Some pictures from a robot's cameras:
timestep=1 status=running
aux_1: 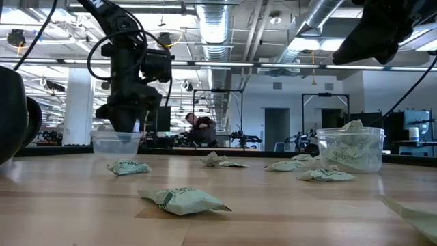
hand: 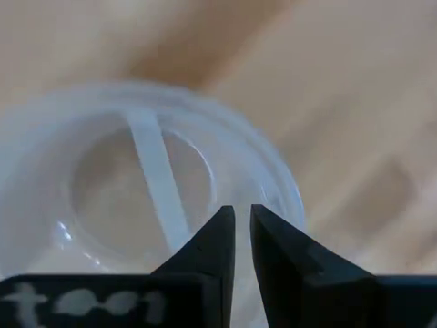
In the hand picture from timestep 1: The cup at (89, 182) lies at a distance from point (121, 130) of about 2.8 cm.
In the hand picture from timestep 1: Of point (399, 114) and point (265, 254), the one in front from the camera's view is point (265, 254).
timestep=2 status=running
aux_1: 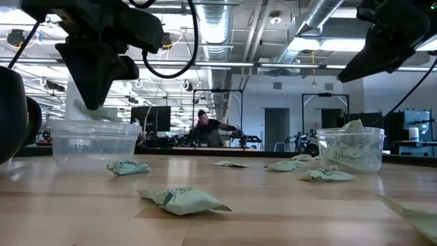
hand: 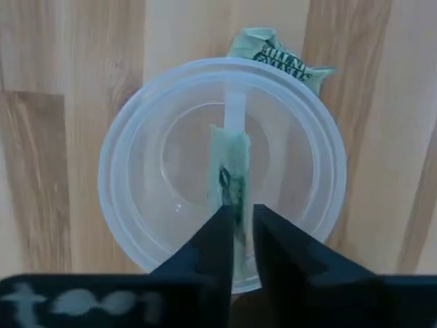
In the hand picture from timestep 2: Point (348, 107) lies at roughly 17.8 cm from the camera.
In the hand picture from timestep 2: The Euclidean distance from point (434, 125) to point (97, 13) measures 21.0 cm.
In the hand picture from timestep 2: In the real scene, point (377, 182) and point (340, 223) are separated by 3.6 cm, point to point.
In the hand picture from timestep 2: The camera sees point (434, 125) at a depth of 18.4 cm.
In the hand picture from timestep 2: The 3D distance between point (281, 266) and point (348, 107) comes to 13.5 cm.
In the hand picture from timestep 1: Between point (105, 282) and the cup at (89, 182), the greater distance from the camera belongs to the cup at (89, 182).
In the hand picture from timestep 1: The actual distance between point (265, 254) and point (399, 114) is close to 11.8 cm.
